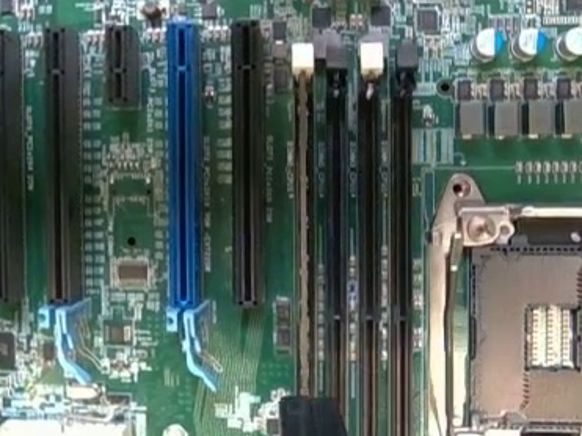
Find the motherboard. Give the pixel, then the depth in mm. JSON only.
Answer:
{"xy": [137, 256], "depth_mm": 206}

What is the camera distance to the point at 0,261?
19.9cm

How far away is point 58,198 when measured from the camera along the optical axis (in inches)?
7.85

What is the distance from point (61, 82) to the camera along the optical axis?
19.3 centimetres

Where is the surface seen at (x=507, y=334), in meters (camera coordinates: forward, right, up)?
(0.201, 0.068, -0.037)

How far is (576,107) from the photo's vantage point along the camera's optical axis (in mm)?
190

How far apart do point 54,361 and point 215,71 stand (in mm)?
112

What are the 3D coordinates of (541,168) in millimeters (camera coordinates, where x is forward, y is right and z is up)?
(198, 79, 16)

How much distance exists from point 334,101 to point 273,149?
2.5 cm

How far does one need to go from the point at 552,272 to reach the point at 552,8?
8.3 cm

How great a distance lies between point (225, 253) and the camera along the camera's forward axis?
0.204 metres

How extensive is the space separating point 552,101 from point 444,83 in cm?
3.3

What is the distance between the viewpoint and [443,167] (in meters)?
0.199

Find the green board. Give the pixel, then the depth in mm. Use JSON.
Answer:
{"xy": [129, 192], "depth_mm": 204}

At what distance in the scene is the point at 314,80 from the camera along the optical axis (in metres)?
0.197

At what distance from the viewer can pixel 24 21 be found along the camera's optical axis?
20.1 cm
